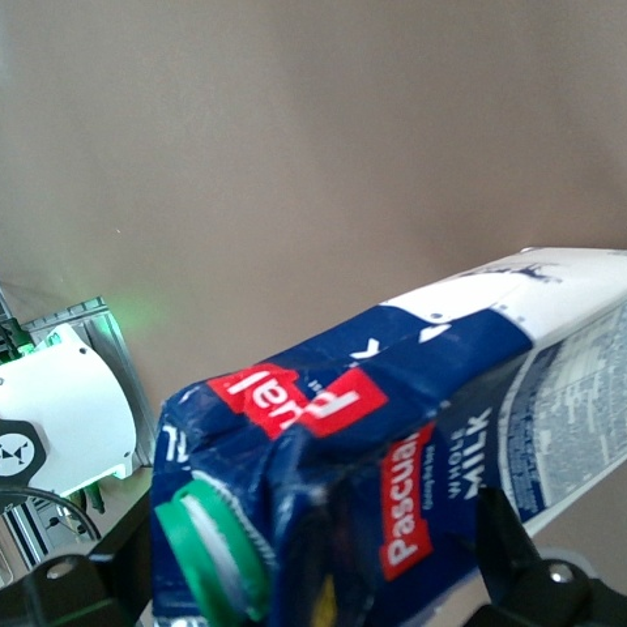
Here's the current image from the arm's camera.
the green cap camera depth: 10.1 cm
the green cap offset from gripper (L/R): Left: 2.2 cm
the carton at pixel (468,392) L-R distance from jaws: Right: 3.6 cm
viewer distance to the carton: 12.8 cm
